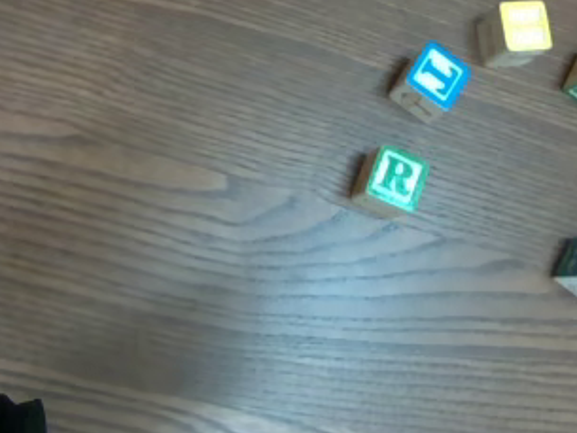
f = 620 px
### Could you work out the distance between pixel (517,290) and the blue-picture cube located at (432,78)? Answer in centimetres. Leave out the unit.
13.9

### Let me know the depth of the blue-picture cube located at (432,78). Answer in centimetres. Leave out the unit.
34.1

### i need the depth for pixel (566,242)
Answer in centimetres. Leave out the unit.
37.8

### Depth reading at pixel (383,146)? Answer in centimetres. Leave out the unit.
33.6

